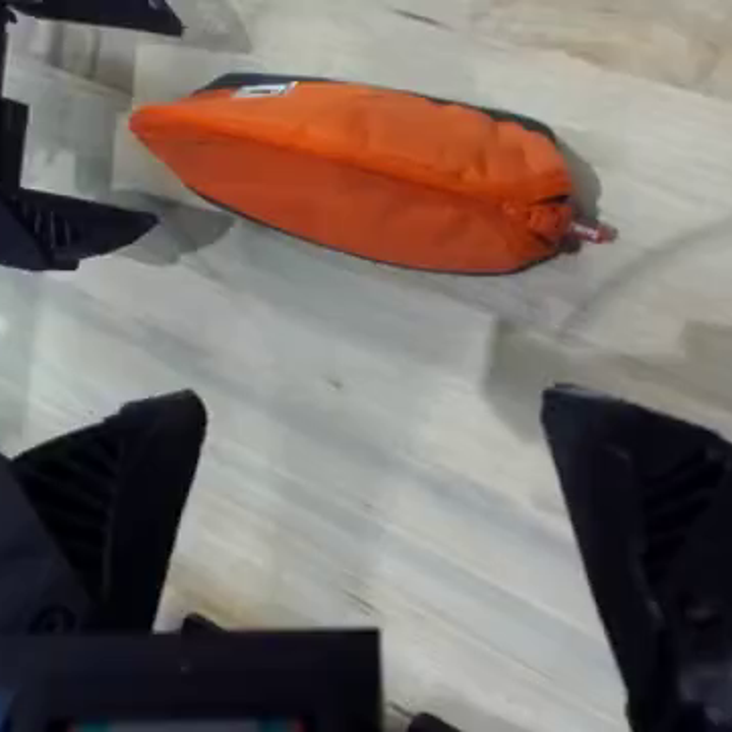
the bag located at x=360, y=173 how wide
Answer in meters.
0.081 meters
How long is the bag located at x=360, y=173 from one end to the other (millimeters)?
220 millimeters
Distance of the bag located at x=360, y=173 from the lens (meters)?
0.337 meters
